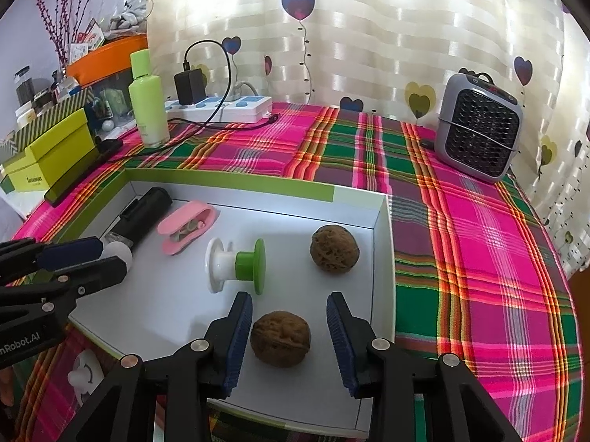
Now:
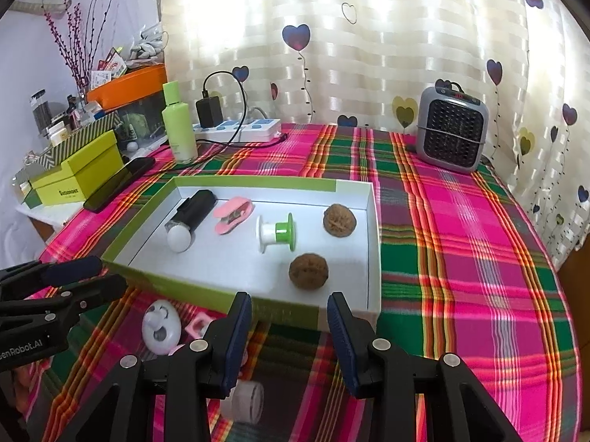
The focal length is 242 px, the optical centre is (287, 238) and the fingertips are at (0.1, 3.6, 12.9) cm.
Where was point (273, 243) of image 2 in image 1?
[231, 279]
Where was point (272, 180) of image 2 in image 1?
[247, 179]
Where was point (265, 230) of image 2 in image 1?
[220, 262]
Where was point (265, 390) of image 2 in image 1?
out of view
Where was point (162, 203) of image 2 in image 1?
[109, 203]
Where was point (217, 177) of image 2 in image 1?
[177, 171]
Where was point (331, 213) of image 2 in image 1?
[323, 241]
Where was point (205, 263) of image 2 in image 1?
[144, 298]
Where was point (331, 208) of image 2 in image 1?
[324, 233]
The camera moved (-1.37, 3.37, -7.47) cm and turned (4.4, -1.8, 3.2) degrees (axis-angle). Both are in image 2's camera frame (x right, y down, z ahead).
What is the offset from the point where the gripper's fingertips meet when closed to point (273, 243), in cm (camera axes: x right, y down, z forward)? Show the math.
Same point in image 1: (231, 279)
Lens distortion: small
Without the rotation = (231, 279) rotated by (-4.4, 1.8, -3.2) degrees = (241, 301)
Shift in y = 301 - 243 = 58 px
Pixels from centre = 301 - 238 = 63 px
Depth = (focal length × move down - pixels from centre × move ahead) / shift = (242 × 3.37 - 63 × (-7.47)) / 58 = (815.54 - (-470.61)) / 58 = 1286.15 / 58 = 22.2 cm
Right of the camera = (x - centre x) × depth / focal length = (273 - 287) × 22.2 / 242 = -1.3 cm
Down from the camera = (y - centre y) × depth / focal length = (243 - 238) × 22.2 / 242 = 0.5 cm
Offset = (right, down, depth) - fingertips = (-1.3, 0.5, 22.2) - (0.1, 3.6, 12.9) = (-1.4, -3.1, 9.3) cm
Is that point where the fingertips would close? no
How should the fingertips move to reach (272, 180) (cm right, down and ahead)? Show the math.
Same point in image 1: (247, 179)
Lens distortion: small
Without the rotation = (247, 179) rotated by (-4.4, 1.8, -3.2) degrees = (253, 201)
Shift in y = 201 - 180 = 21 px
Pixels from centre = 201 - 238 = -37 px
Depth = (focal length × move down - pixels from centre × move ahead) / shift = (242 × 3.37 - (-37) × (-7.47)) / 21 = (815.54 - 276.39) / 21 = 539.15 / 21 = 25.7 cm
Right of the camera = (x - centre x) × depth / focal length = (272 - 287) × 25.7 / 242 = -1.6 cm
Down from the camera = (y - centre y) × depth / focal length = (180 - 238) × 25.7 / 242 = -6.2 cm
Offset = (right, down, depth) - fingertips = (-1.6, -6.2, 25.7) - (0.1, 3.6, 12.9) = (-1.7, -9.8, 12.8) cm
Is that point where the fingertips would close? no
